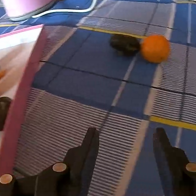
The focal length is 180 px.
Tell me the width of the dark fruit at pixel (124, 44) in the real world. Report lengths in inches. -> 1.1 in
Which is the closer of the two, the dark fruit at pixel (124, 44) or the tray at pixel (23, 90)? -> the tray
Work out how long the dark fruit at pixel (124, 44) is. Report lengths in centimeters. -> 4.5 cm
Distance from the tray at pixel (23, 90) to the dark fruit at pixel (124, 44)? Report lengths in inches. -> 5.8 in
